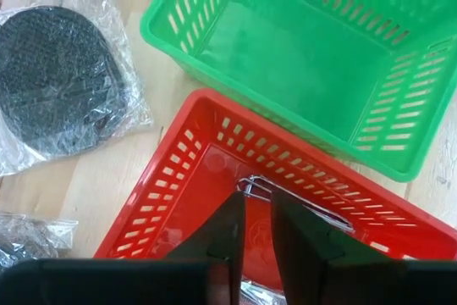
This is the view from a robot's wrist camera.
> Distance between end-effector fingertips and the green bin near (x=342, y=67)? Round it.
14 centimeters
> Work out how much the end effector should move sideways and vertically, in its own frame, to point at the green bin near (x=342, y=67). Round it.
right: 7 centimeters, then up: 5 centimeters
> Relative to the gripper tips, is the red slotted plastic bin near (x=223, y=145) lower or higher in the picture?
higher
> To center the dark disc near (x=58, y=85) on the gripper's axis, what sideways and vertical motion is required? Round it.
left: 12 centimeters, then up: 4 centimeters
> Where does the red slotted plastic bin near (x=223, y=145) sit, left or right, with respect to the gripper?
left
